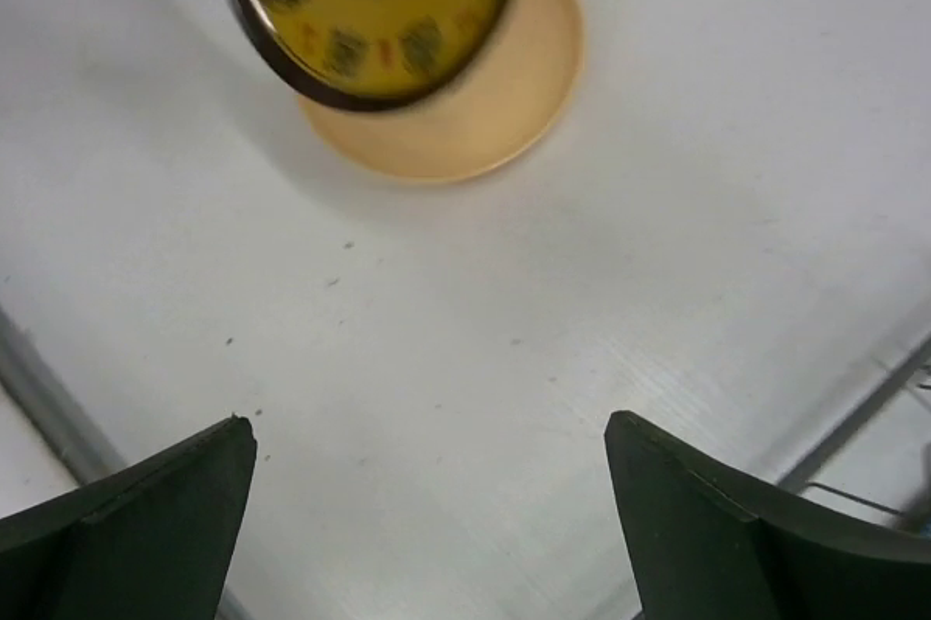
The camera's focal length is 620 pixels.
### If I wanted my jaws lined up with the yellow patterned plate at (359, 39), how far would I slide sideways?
left by 3.6 centimetres

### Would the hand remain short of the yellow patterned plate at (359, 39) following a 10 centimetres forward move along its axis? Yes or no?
yes

